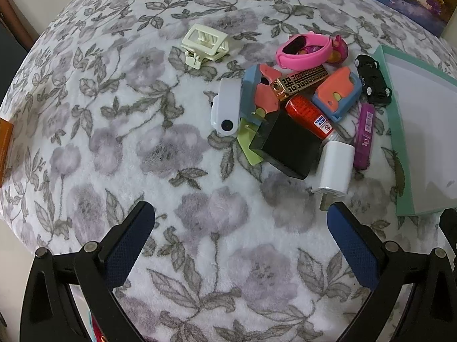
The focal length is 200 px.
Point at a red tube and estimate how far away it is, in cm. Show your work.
Position in the image: (310, 117)
Endpoints: (289, 99), (329, 135)
Size in pixels = sqrt((329 - 289)^2 + (135 - 99)^2) = 54 px
True size: about 5.3 cm
Depth = focal length * true size / size in pixels = 200 * 5.3 / 54 = 19.6 cm
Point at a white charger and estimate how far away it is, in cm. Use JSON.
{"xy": [335, 170], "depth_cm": 15.4}
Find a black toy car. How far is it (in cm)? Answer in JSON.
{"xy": [372, 79], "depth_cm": 20.1}
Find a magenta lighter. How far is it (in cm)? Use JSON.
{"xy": [364, 135], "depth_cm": 19.4}
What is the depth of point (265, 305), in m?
0.151
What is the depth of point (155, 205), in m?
0.183
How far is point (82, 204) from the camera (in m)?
0.179
